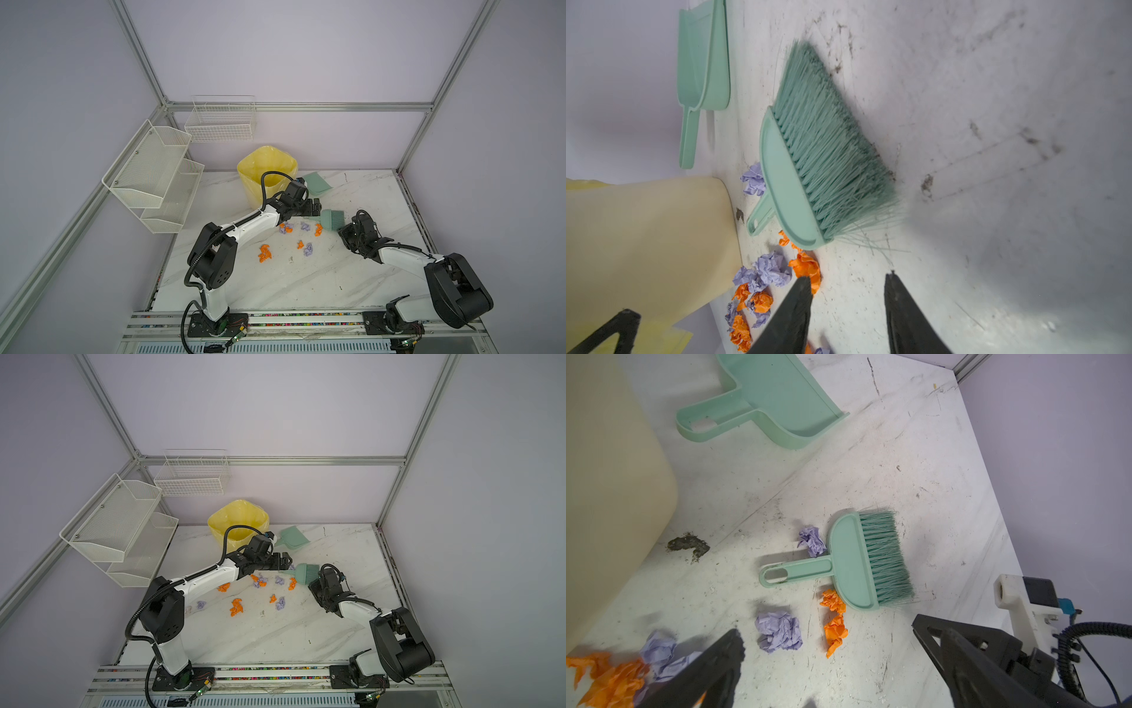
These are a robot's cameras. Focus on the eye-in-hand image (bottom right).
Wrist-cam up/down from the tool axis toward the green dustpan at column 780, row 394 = up
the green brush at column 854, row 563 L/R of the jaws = right
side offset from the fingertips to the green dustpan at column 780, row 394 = 8.1 cm to the left
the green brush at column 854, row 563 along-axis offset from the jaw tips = 15.5 cm
